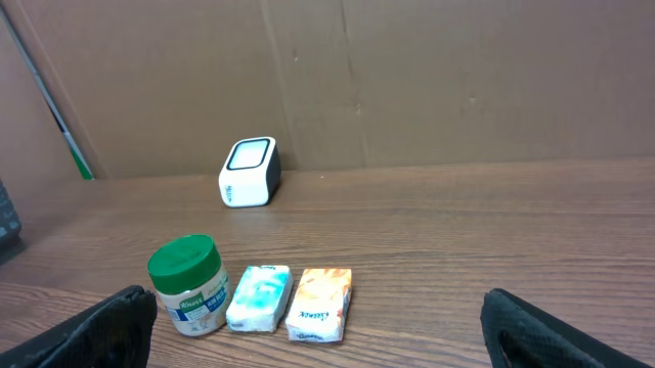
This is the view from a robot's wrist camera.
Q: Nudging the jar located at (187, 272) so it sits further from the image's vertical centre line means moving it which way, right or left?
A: left
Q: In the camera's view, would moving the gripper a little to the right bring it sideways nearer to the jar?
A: no
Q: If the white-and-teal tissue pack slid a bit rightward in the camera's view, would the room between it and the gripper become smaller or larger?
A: smaller
